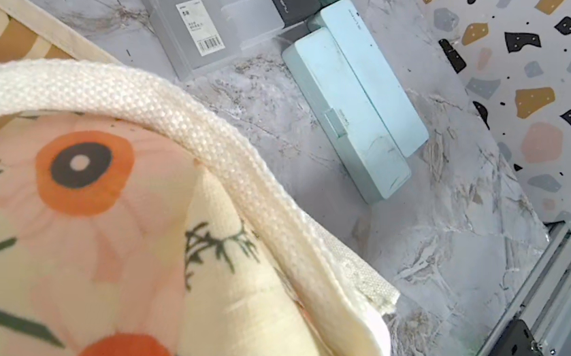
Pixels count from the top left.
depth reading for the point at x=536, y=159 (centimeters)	80.0
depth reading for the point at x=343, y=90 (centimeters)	54.9
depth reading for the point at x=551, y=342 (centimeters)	70.4
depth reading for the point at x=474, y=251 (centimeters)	65.8
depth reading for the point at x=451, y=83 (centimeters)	73.9
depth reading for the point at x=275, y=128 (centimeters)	50.5
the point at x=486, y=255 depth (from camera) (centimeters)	67.1
